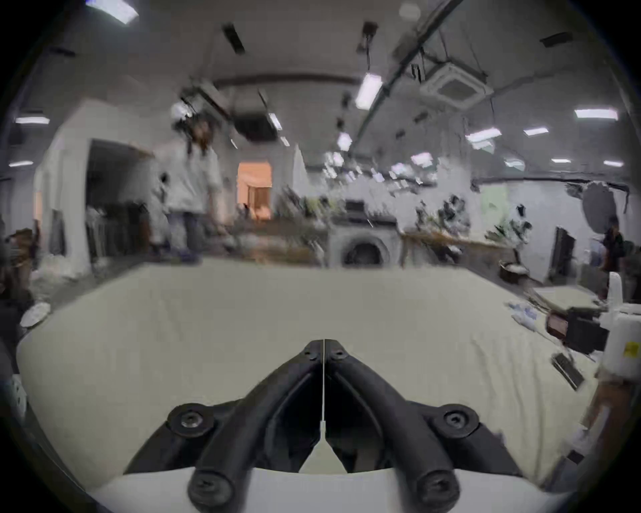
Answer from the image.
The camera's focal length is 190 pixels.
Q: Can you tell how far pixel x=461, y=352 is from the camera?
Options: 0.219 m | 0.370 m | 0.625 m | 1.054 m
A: 0.370 m
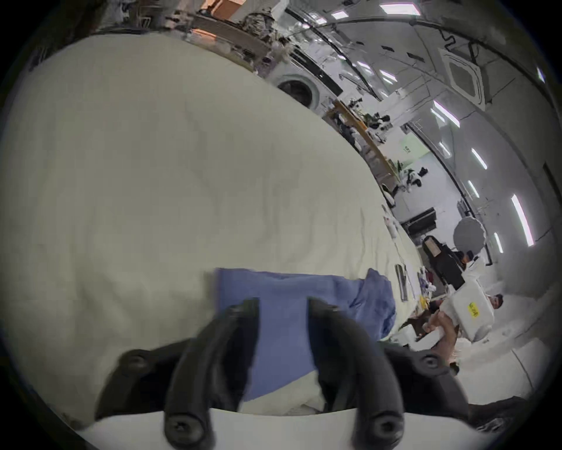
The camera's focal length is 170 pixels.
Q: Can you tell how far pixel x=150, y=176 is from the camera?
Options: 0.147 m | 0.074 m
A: 0.147 m
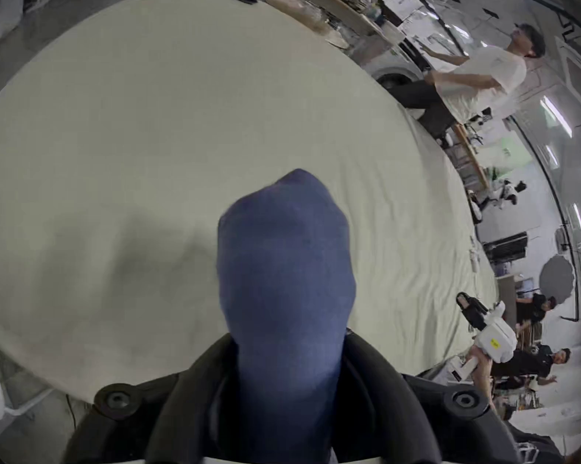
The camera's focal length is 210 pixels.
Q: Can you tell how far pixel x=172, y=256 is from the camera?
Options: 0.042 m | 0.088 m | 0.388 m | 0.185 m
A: 0.185 m
